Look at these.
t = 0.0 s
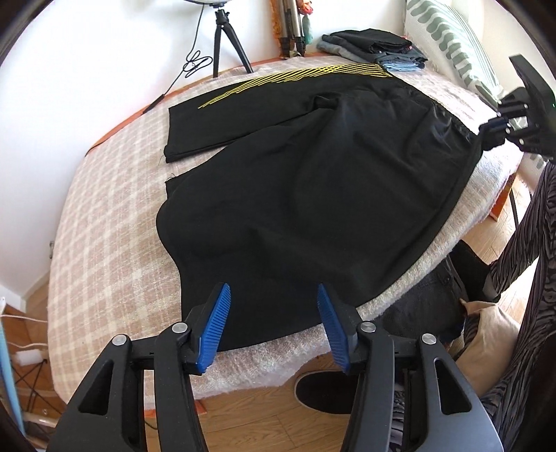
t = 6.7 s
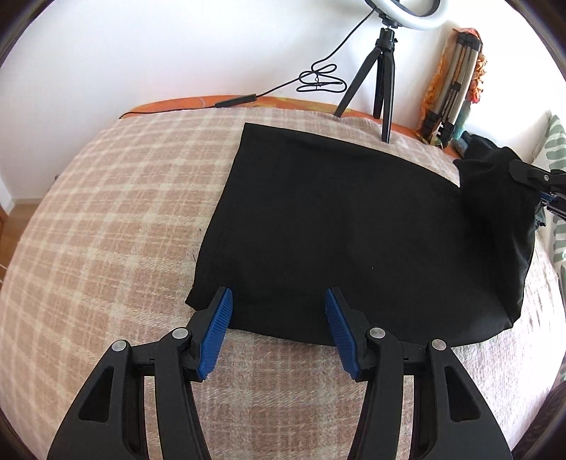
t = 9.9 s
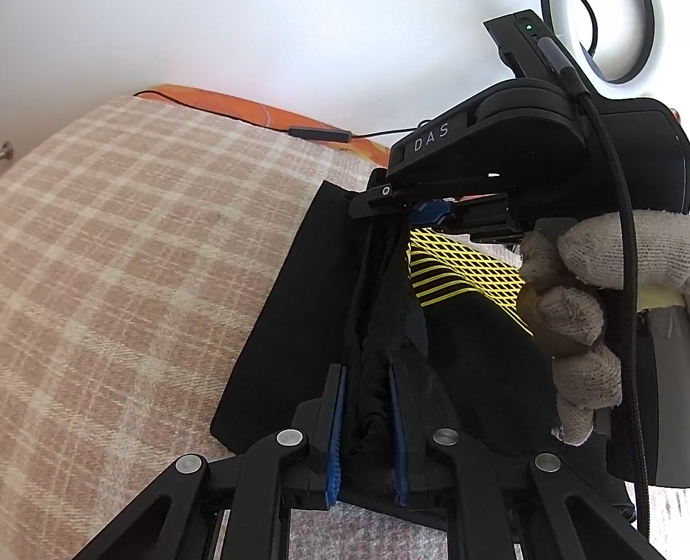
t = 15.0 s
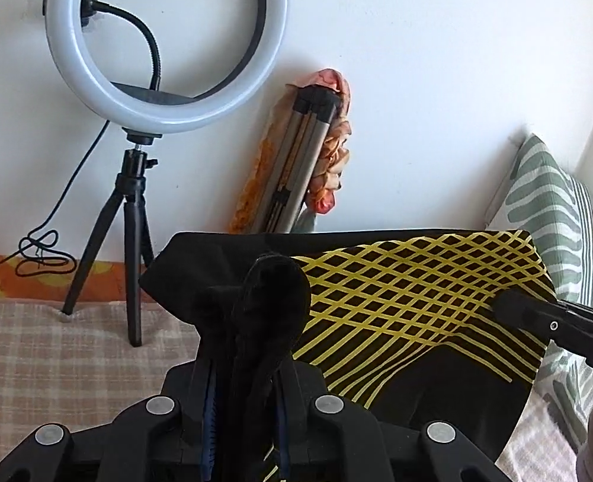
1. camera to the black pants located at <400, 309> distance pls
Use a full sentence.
The black pants located at <400, 309> is at a depth of 6.4 inches.
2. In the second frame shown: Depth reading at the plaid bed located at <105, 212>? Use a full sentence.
Along the camera's viewing axis, the plaid bed located at <105, 212> is 6.5 inches out.
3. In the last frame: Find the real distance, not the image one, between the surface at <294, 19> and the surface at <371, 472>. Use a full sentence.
Going straight from the surface at <294, 19> to the surface at <371, 472> covers 17.5 inches.
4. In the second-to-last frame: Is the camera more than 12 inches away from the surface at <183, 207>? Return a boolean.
False
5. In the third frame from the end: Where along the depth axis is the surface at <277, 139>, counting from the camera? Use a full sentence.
The distance between the lens and the surface at <277, 139> is 9.0 inches.
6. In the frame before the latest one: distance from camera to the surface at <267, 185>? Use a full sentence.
Along the camera's viewing axis, the surface at <267, 185> is 10.4 inches out.
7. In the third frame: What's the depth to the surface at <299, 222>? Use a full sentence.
The estimated depth of the surface at <299, 222> from the camera is 9.6 inches.
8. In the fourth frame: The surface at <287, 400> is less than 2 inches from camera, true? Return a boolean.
False
